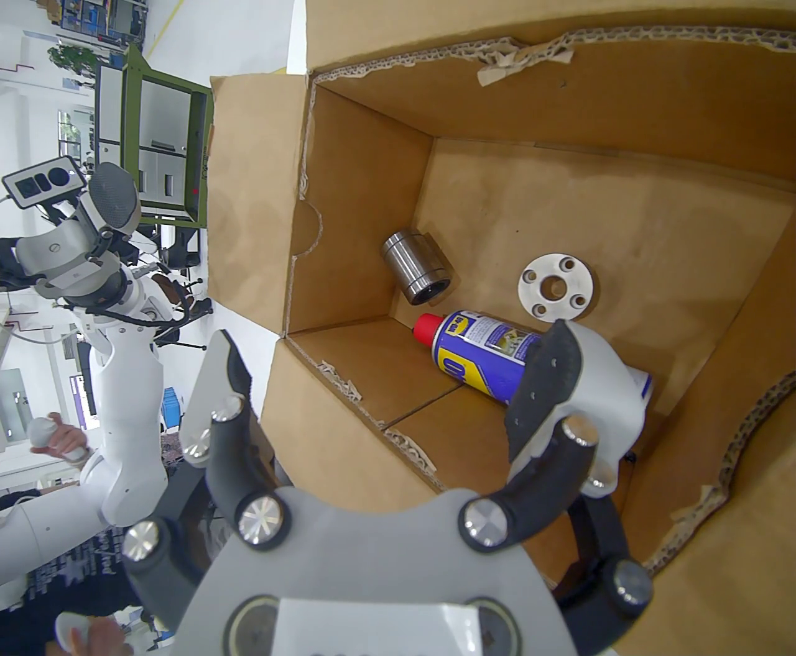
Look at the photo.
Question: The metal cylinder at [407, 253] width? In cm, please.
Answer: 4.8 centimeters

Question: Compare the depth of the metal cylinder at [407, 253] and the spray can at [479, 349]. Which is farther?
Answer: The metal cylinder

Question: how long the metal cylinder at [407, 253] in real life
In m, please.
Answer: 0.082 meters

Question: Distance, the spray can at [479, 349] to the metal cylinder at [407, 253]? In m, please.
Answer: 0.130 meters

